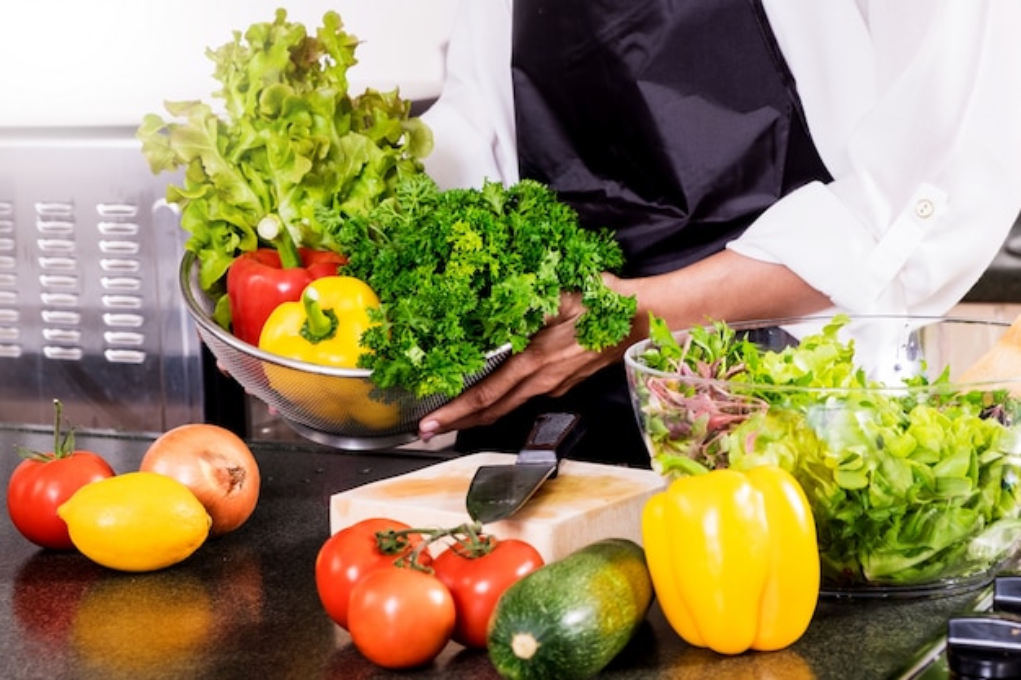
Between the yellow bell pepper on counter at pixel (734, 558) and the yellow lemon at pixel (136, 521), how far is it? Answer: Approximately 35.6 cm.
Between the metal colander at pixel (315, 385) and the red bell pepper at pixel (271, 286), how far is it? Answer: Approximately 9.6 cm.
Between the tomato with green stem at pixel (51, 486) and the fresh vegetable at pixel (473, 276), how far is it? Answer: Approximately 29.7 cm.
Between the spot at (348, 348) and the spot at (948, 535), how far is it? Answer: Approximately 41.1 cm.
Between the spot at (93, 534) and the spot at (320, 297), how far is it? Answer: Approximately 23.8 cm.
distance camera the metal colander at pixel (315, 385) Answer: Approximately 136.7 cm.
